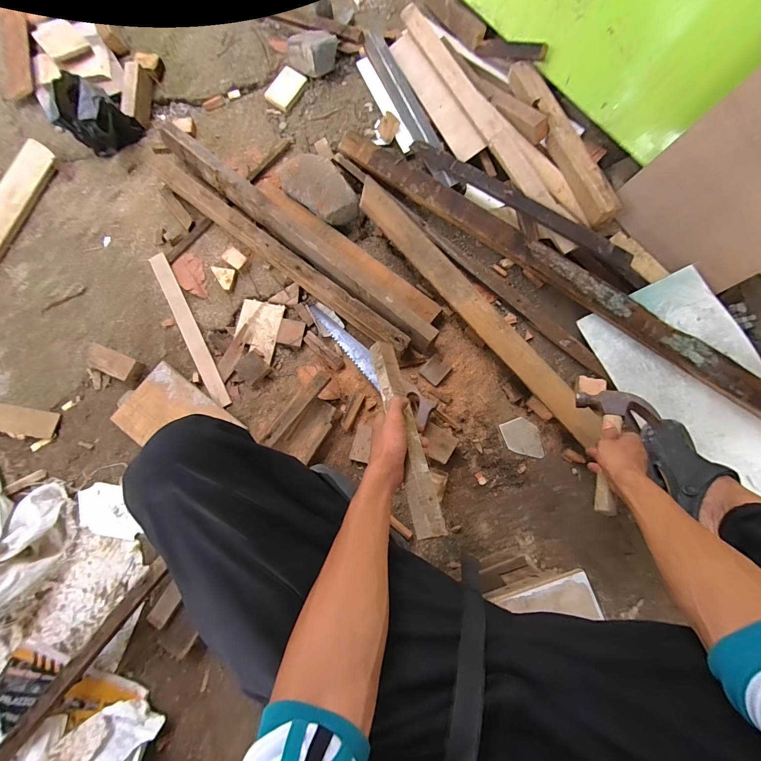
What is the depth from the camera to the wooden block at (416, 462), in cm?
51.7
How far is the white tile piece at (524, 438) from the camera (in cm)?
79.0
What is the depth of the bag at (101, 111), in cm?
94.1
